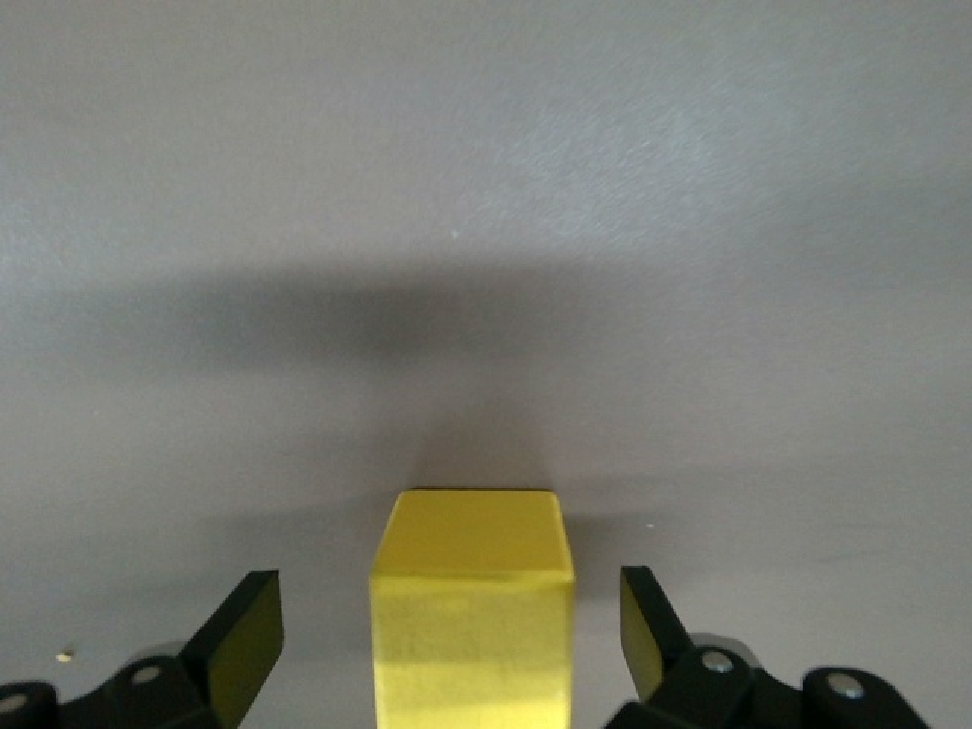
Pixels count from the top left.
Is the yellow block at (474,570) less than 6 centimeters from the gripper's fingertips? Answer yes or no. yes
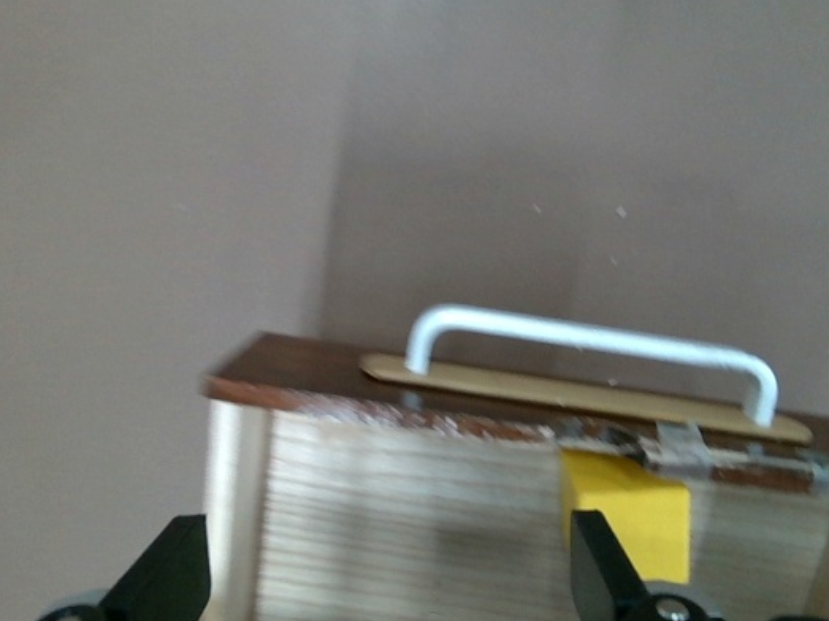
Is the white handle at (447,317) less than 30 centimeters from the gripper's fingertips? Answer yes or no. yes
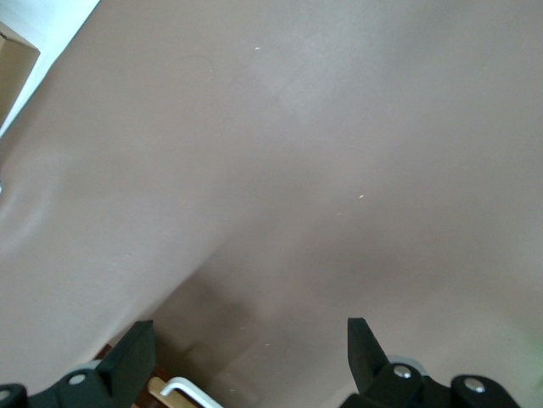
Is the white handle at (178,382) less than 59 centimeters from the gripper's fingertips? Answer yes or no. yes
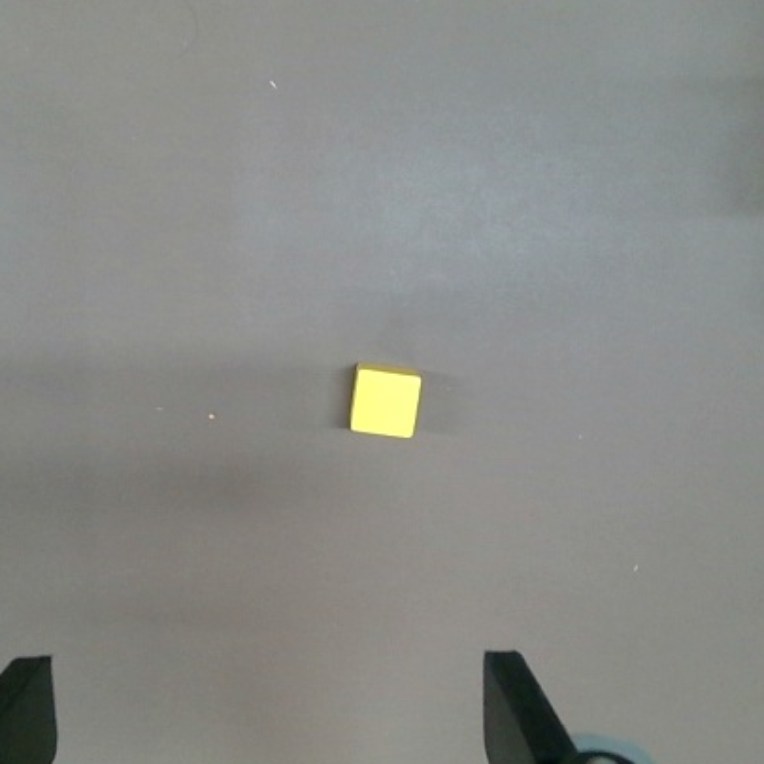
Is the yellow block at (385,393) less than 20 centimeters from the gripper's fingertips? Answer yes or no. no
